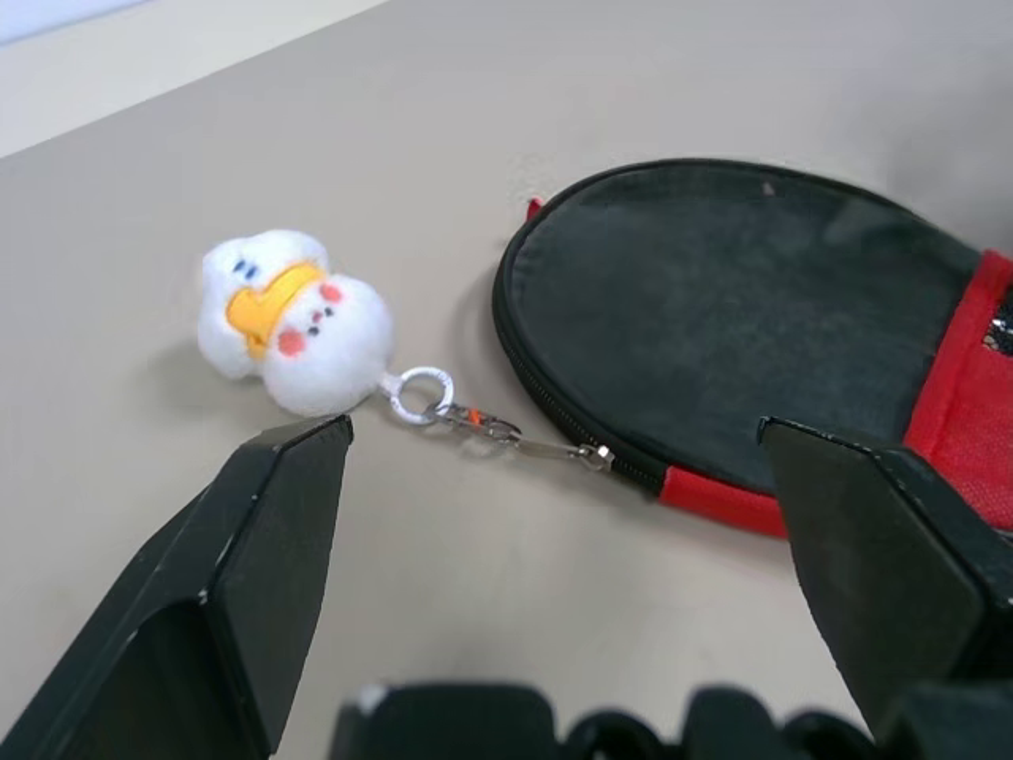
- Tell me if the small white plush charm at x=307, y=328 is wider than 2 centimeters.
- yes
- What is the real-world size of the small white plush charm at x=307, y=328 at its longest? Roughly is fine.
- 7 centimeters
